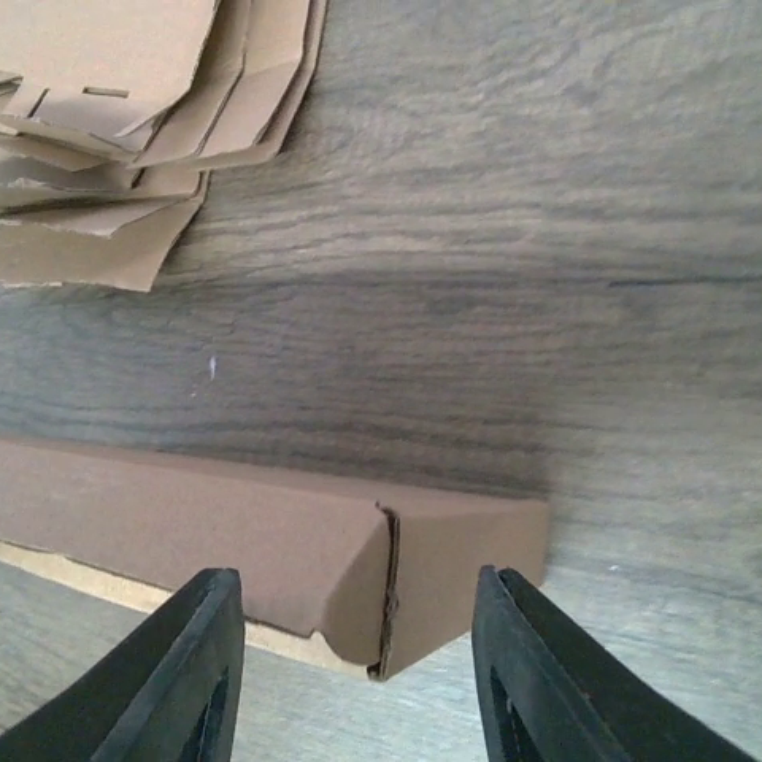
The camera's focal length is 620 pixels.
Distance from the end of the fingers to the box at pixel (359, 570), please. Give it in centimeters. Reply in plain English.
My estimate: 1.6 cm.
